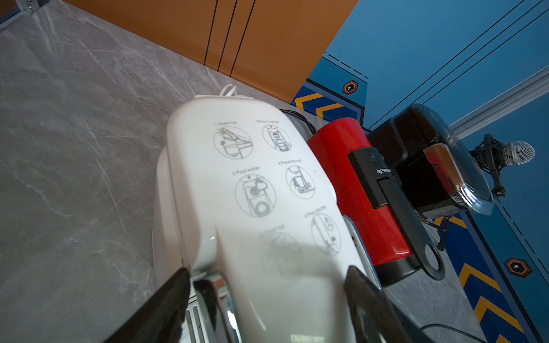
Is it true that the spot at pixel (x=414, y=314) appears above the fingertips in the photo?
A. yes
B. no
B
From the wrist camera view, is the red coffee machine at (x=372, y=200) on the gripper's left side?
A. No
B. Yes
A
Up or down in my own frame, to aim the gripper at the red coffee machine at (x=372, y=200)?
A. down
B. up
A
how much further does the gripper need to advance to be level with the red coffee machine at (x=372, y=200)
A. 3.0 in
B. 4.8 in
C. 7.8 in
B
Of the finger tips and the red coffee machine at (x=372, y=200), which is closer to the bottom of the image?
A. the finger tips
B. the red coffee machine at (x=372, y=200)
A
